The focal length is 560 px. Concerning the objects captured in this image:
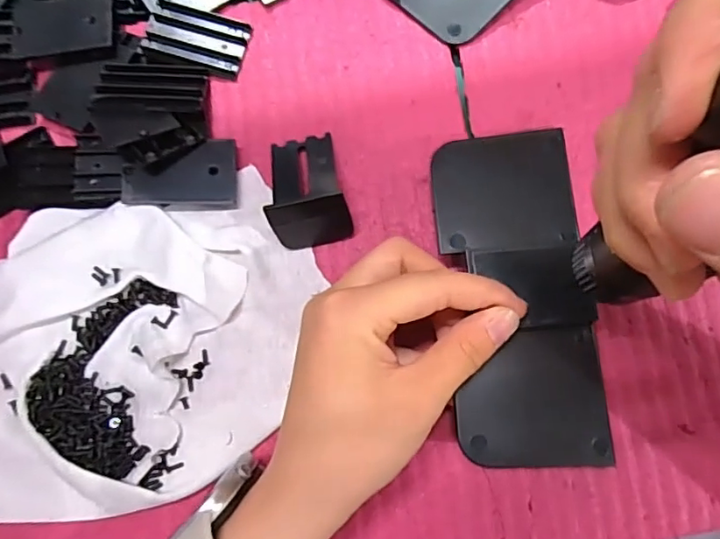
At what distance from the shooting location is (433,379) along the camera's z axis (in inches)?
8.70

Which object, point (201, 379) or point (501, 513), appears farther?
point (201, 379)

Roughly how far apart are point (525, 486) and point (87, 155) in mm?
277

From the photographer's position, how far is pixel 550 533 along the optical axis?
0.829 ft

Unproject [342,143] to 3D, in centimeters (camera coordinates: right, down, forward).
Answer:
(-0.8, -6.9, 31.0)

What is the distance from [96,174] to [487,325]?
215mm

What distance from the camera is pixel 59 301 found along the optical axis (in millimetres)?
306

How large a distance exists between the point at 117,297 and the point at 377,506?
0.556 ft

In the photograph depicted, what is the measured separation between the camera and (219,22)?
0.331 m

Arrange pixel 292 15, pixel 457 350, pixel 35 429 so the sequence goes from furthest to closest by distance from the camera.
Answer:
pixel 292 15 > pixel 35 429 > pixel 457 350

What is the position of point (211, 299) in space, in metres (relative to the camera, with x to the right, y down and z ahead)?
(-0.073, 0.015, 0.291)

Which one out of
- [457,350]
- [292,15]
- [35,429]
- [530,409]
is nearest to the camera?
[457,350]

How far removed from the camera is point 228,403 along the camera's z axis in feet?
0.943

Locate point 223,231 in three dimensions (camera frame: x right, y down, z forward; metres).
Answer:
(-0.070, -0.020, 0.304)

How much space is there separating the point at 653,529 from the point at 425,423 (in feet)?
0.426

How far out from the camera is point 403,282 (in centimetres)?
22.5

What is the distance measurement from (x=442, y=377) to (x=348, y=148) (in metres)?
0.146

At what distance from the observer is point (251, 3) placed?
13.29 inches

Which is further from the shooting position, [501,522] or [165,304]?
[165,304]

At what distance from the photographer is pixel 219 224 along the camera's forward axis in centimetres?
30.7

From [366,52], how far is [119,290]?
0.611ft

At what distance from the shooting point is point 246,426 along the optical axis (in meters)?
0.283
